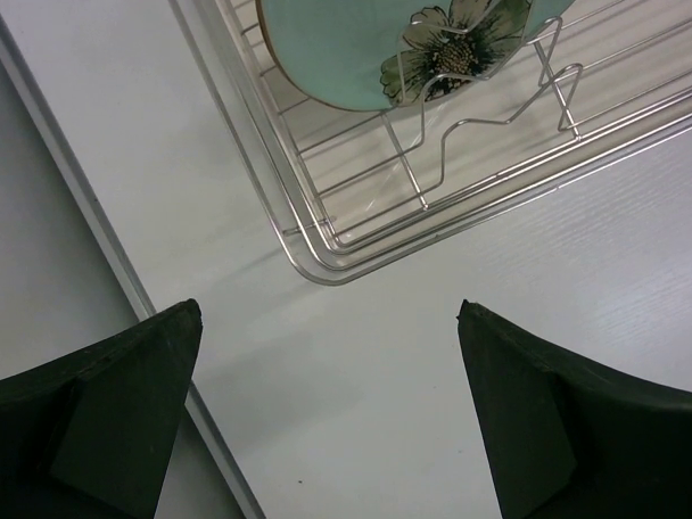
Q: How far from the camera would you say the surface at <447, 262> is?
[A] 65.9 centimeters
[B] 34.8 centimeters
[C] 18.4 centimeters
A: [B]
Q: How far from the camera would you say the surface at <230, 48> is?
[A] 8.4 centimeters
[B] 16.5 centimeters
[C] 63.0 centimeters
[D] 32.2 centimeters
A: [D]
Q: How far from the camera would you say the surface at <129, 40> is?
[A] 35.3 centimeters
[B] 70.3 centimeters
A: [A]
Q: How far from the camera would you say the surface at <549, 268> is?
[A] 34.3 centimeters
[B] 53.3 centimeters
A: [A]
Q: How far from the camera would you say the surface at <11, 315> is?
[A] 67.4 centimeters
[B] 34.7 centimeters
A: [B]
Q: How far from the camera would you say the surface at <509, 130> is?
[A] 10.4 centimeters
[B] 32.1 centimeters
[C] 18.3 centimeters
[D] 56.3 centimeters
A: [B]
